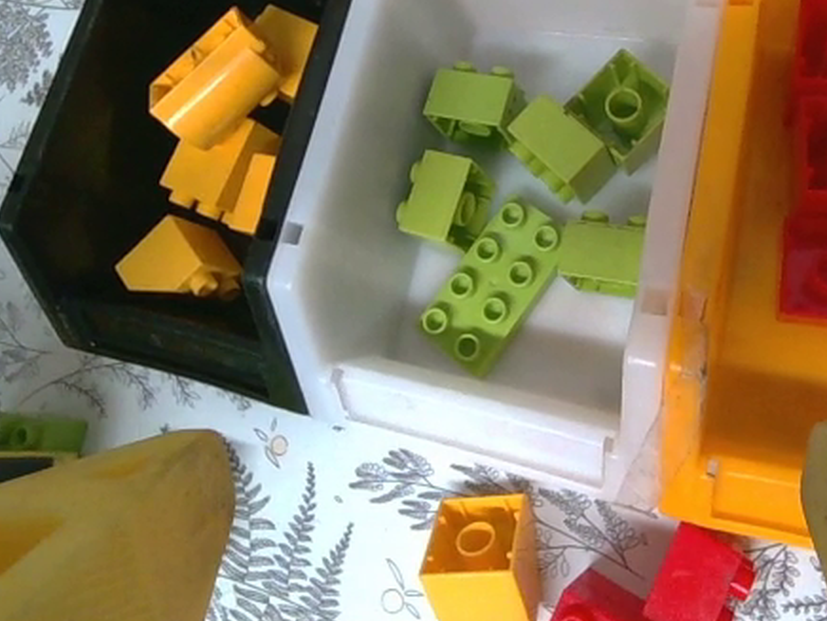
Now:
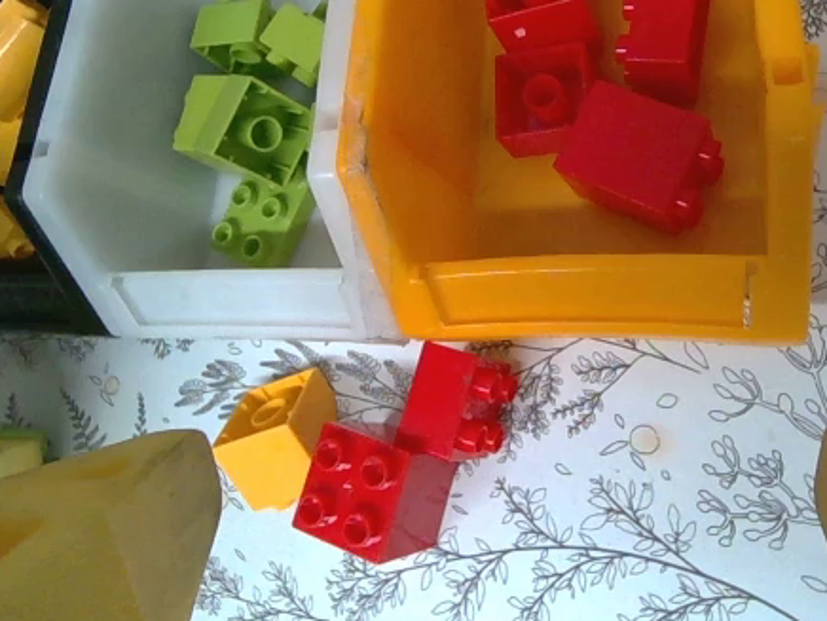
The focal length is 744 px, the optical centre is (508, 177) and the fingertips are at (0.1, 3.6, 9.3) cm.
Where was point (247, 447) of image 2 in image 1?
[463, 585]
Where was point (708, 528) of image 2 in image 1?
out of view
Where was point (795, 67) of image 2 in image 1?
out of view
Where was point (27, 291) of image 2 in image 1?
[224, 352]
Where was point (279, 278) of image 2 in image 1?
[529, 419]
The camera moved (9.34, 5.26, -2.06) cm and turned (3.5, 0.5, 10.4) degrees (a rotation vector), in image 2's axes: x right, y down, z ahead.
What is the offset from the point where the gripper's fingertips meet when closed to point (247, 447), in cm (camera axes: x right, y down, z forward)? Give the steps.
Same point in image 1: (463, 585)
Lens distortion: small
Corrected for the turn = (463, 585) rotated by (-3.5, -0.5, -10.4) degrees = (536, 648)
Shift in x = 536 − 247 = 289 px
Pixels from centre = 536 − 508 = 28 px
Depth = (focal length × move right − pixels from centre × move ahead) / shift = (744 × 9.34 − 28 × (-2.06)) / 289 = (6948.96 − (-57.68)) / 289 = 7006.64 / 289 = 24.2 cm
Right of the camera = (x − centre x) × depth / focal length = (247 − 508) × 24.2 / 744 = -8.5 cm
Down from the camera = (y − centre y) × depth / focal length = (447 − 177) × 24.2 / 744 = 8.8 cm
Offset = (right, down, depth) − fingertips = (-8.5, 8.8, 24.2) − (0.1, 3.6, 9.3) = (-8.6, 5.2, 14.9) cm
Would closing now pinch that exact spot? no
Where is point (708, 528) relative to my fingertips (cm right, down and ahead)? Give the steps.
Same point in image 1: out of view, so can't triangulate
Depth by eye ≈ 21.6 cm
Right of the camera = (x − centre x) × depth / focal length = (708 − 508) × 21.6 / 744 = 5.8 cm
Down from the camera = (y − centre y) × depth / focal length = (528 − 177) × 21.6 / 744 = 10.2 cm
Offset = (right, down, depth) − fingertips = (5.8, 10.2, 21.6) − (0.1, 3.6, 9.3) = (5.7, 6.6, 12.3) cm
Would closing now pinch that exact spot? no
